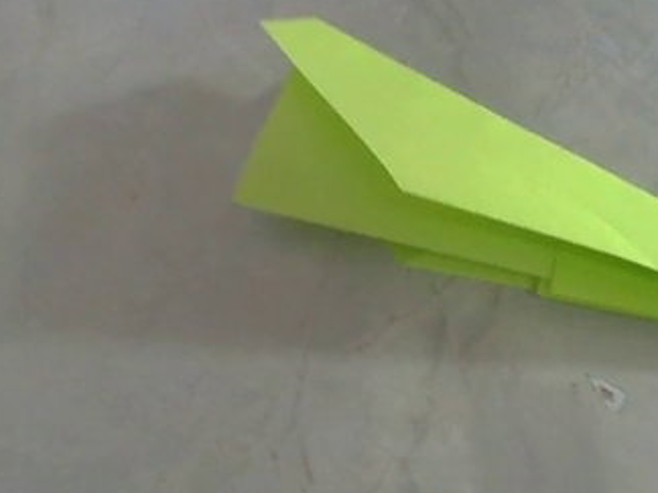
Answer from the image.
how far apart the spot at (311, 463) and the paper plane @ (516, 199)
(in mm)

~88 millimeters

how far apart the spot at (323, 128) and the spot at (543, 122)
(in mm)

~66 millimeters

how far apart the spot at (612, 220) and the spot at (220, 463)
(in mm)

~124 millimeters

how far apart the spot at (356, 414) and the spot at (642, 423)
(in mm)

~72 millimeters

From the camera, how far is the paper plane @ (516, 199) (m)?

~0.202 meters

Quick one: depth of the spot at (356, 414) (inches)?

~8.6 inches

